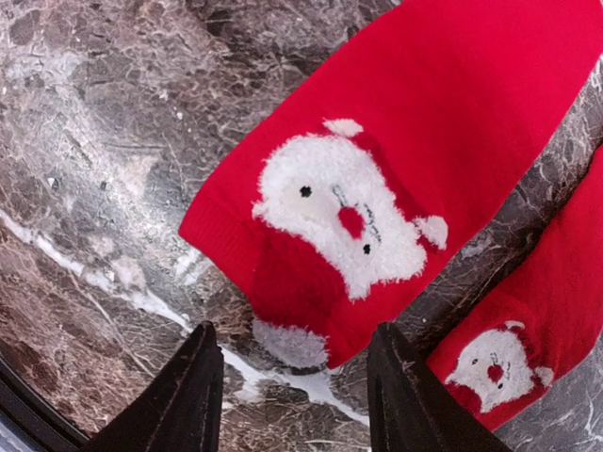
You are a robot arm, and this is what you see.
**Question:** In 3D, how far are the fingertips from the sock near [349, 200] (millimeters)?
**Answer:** 45 mm away.

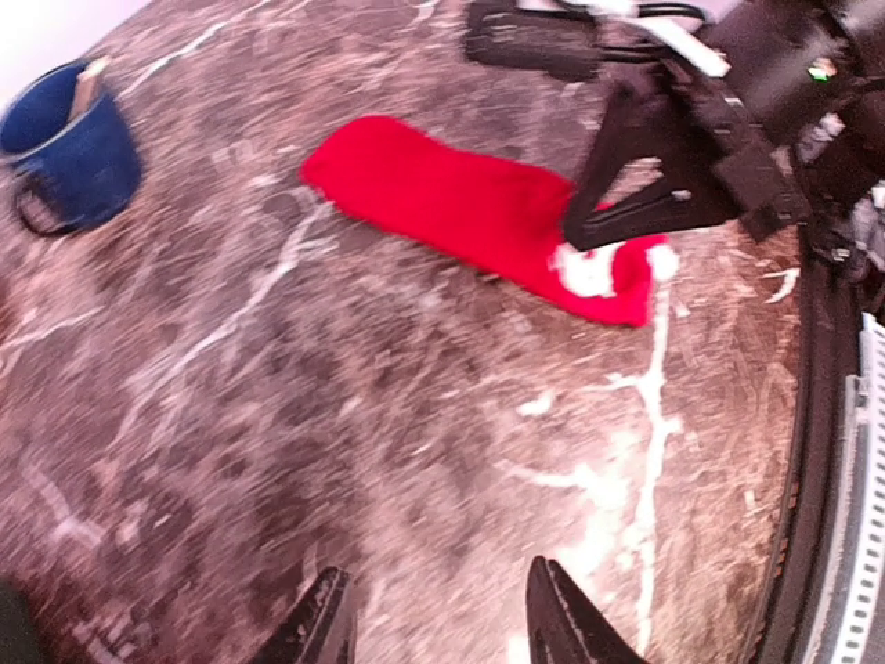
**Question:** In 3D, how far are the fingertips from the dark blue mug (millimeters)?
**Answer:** 284 mm away.

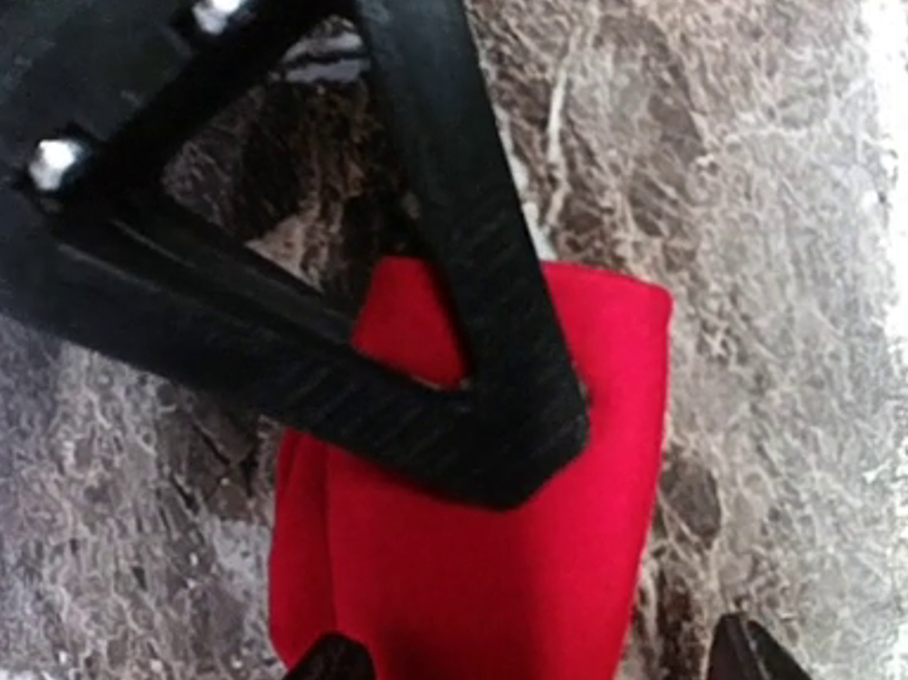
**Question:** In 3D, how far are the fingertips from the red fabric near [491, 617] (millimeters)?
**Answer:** 8 mm away.

